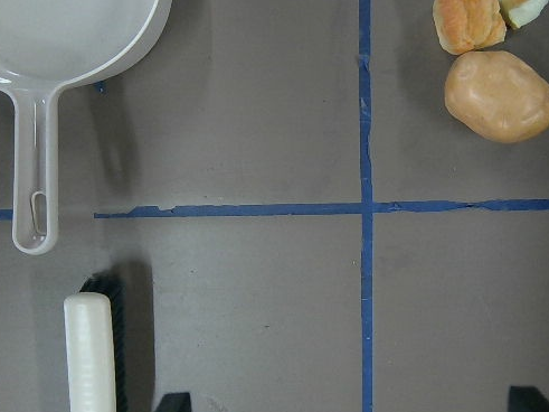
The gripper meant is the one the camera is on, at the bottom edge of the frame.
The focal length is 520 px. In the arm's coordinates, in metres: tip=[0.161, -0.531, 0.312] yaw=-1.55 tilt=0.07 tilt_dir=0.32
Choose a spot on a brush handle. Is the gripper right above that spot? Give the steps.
Brush handle: at (87, 309)
Going straight down, the gripper lands at: (329, 261)
Error right in the picture ~ -0.202 m
Error up in the picture ~ -0.028 m
Picture right, in the arm's axes = (cos(yaw), sin(yaw)) = (cos(-1.55), sin(-1.55)) = (0.021, -1.000)
Picture up, in the arm's axes = (-sin(yaw), cos(yaw)) = (1.000, 0.021)
Move = error right * picture right + error up * picture up = -0.202 * (0.021, -1.000) + (-0.028) * (1.000, 0.021) = (-0.032, 0.201) m
Target = tip + move = (0.161, -0.531) + (-0.032, 0.201) = (0.129, -0.330) m
Length of the move = sqrt((-0.032)**2 + 0.201**2) = 0.204 m
Lined up (within 0.02 m)? 0.204 >= 0.02, so no
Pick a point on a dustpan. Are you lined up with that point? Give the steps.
Dustpan: at (48, 20)
Going straight down, the gripper lands at: (329, 261)
Error right in the picture ~ -0.243 m
Error up in the picture ~ 0.222 m
Picture right, in the arm's axes = (cos(yaw), sin(yaw)) = (cos(-1.55), sin(-1.55)) = (0.021, -1.000)
Picture up, in the arm's axes = (-sin(yaw), cos(yaw)) = (1.000, 0.021)
Move = error right * picture right + error up * picture up = -0.243 * (0.021, -1.000) + 0.222 * (1.000, 0.021) = (0.217, 0.248) m
Target = tip + move = (0.161, -0.531) + (0.217, 0.248) = (0.378, -0.283) m
Length of the move = sqrt(0.217**2 + 0.248**2) = 0.330 m
Lined up (within 0.02 m)? 0.330 >= 0.02, so no
